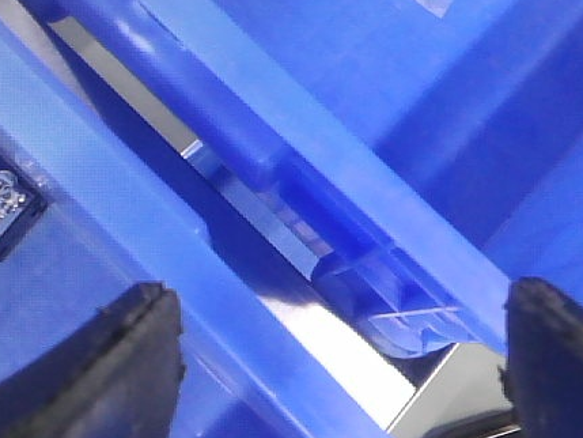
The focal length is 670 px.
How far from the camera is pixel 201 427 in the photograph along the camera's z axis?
328 mm

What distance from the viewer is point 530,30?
39.8 cm

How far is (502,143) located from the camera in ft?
1.240

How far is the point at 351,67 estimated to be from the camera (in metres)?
0.376

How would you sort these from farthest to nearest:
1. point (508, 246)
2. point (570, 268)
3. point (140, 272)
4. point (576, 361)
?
point (508, 246)
point (570, 268)
point (140, 272)
point (576, 361)

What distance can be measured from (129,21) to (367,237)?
10.2 cm

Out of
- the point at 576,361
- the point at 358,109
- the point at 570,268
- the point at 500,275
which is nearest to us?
the point at 576,361

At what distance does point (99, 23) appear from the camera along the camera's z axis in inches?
8.43

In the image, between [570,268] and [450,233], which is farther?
[570,268]

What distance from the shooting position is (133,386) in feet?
0.328

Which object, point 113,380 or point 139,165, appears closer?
point 113,380

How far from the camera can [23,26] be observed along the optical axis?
34.6 cm

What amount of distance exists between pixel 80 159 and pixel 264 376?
0.083m

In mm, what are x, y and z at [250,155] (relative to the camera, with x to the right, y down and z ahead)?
(-13, -20, 208)

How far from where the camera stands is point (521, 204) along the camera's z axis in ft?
1.215

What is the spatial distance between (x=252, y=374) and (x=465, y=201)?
21.7 centimetres

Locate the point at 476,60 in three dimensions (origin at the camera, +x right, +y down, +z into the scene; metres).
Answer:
(0.110, -0.094, 0.388)

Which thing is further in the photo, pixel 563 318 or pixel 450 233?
pixel 450 233

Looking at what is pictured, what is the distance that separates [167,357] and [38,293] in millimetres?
236

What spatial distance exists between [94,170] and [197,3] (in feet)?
0.189

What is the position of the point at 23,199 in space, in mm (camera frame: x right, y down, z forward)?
(-118, -9, 308)

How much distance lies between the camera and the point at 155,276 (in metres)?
0.196

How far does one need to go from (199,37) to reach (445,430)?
1.072 metres
